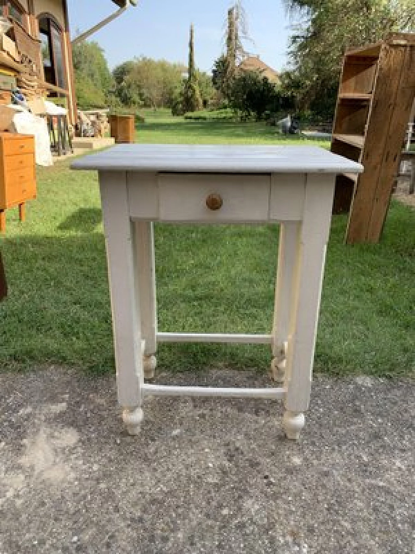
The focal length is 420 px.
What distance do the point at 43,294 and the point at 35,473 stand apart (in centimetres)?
136

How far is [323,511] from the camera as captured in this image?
122 cm

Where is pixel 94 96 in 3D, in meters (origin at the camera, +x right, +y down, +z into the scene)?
(-5.69, -9.08, 21.28)

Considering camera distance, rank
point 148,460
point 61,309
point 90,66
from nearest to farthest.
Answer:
point 148,460 → point 61,309 → point 90,66

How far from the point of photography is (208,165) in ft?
3.54

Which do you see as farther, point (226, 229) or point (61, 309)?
point (226, 229)

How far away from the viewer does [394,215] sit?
466cm

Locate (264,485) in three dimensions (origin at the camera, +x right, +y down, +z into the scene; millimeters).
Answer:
(176, 644, 1311)

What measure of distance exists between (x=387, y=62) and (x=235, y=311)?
2206 millimetres

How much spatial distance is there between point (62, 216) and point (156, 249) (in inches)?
60.5

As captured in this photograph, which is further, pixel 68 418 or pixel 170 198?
pixel 68 418

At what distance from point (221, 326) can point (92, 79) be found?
162 feet

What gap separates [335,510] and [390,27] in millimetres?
17594

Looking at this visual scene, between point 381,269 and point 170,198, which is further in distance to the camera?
point 381,269

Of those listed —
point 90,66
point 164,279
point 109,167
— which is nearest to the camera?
point 109,167

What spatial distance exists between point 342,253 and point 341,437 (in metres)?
2.09

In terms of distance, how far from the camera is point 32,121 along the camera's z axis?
5930 mm

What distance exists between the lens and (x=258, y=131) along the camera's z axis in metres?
16.8

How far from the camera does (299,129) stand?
1784cm

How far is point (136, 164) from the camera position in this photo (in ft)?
3.58

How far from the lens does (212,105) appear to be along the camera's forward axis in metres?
35.6

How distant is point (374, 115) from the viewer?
3.21 metres

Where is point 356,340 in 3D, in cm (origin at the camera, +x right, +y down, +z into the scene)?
(74, 31, 208)
